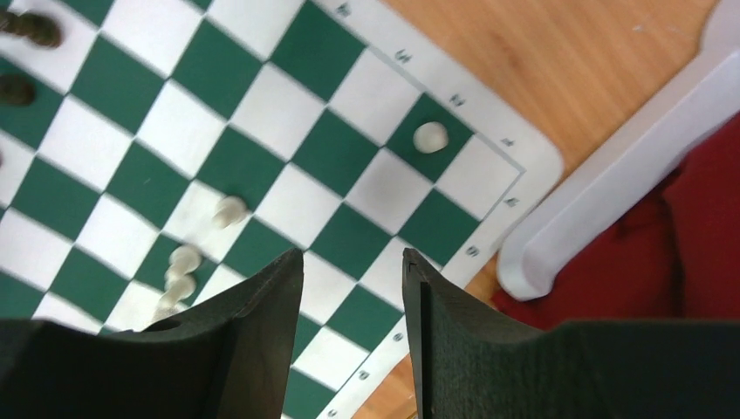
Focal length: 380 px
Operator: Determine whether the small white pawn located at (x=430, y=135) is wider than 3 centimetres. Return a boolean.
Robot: false
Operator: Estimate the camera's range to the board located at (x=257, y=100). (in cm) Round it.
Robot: about 20 centimetres
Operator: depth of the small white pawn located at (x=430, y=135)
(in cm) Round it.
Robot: about 20 centimetres
